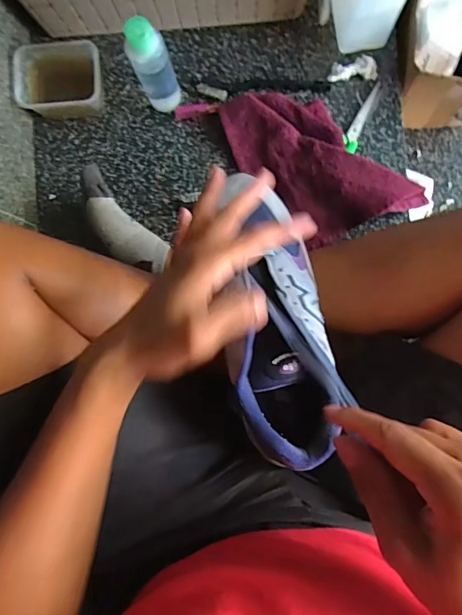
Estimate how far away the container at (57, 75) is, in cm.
57.3
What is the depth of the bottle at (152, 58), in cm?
53.0
